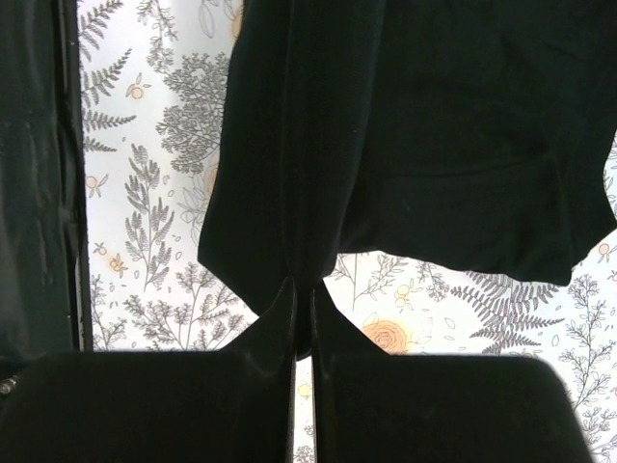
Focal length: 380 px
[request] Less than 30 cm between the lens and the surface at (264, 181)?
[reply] yes
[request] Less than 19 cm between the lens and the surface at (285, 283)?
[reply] yes
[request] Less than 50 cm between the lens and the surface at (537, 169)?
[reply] yes
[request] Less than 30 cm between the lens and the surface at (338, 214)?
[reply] yes
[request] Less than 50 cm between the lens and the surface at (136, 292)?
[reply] yes
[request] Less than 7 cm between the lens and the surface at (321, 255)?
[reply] no
